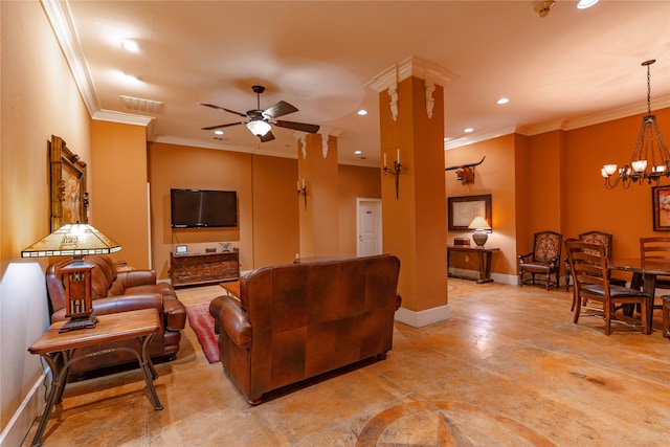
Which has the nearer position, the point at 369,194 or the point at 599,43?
the point at 599,43

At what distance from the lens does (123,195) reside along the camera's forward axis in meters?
4.77

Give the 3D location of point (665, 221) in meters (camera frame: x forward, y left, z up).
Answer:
(4.55, -4.91, 0.03)

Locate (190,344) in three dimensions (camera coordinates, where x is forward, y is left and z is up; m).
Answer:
(3.24, 1.54, -1.29)

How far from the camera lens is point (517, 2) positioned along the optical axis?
99.1 inches

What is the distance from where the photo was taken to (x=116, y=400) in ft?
7.22

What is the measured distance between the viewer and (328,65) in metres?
3.45

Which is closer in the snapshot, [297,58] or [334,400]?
[334,400]

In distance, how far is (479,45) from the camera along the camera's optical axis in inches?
123

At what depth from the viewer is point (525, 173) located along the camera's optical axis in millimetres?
5949

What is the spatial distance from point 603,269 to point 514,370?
1685 mm

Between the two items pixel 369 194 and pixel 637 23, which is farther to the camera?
pixel 369 194

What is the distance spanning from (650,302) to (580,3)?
3037 millimetres

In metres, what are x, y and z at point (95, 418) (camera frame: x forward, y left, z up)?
(2.00, 1.56, -1.27)

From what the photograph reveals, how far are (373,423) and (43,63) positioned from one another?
355 cm

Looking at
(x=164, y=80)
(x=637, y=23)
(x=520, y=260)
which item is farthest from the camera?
(x=520, y=260)

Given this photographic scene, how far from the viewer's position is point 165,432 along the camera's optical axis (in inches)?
72.7

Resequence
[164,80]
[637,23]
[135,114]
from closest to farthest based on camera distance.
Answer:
[637,23] < [164,80] < [135,114]

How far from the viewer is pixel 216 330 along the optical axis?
3324 mm

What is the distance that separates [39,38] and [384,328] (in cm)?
353

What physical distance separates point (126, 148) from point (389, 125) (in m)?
4.12

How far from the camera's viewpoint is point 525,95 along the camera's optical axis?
14.5ft

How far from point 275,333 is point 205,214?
16.6 feet
